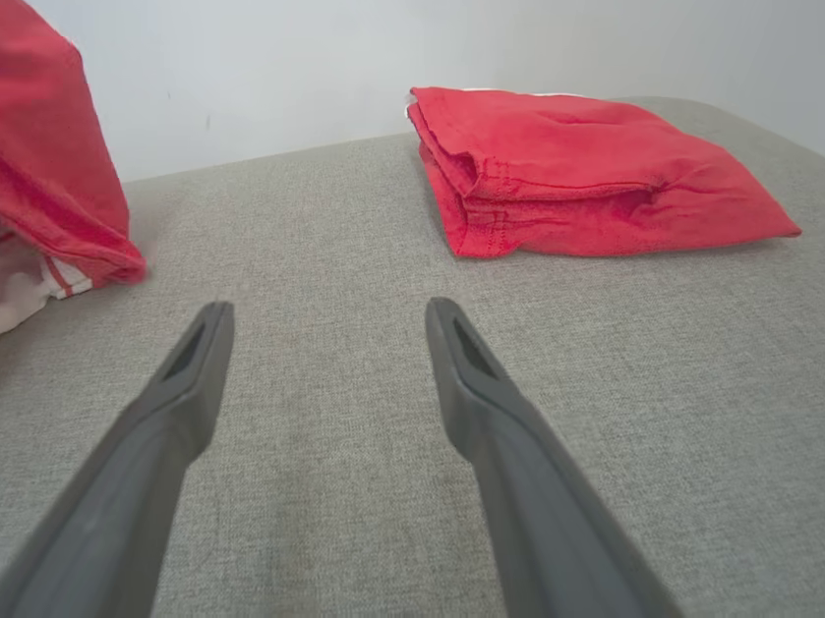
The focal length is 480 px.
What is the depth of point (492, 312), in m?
0.21
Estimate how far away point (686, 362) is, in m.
0.18
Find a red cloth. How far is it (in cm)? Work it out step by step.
Location: (566, 174)
Opposite edges: (427, 172), (748, 172)
Span in the image = 748 - 427 = 321 px
Real span ~ 15.3 cm
Depth = focal length * real span / span in the image = 480 * 15.3 / 321 = 22.9 cm
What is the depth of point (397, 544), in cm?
14.8
